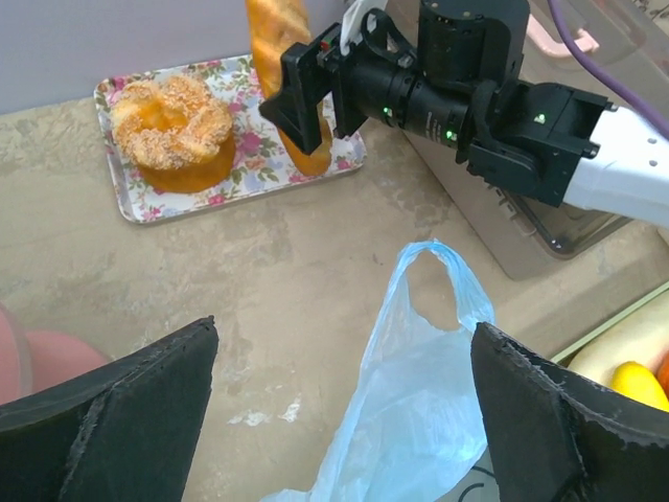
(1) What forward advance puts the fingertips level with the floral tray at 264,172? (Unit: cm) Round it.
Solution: 36 cm or so.
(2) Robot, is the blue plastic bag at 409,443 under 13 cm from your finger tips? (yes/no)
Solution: No.
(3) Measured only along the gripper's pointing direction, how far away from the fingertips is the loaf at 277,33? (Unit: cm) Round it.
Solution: That'd be 28 cm.
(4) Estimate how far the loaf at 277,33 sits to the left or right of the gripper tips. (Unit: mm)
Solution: Estimate: 63 mm to the left.
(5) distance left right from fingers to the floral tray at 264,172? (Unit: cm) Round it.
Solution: Roughly 12 cm to the left.
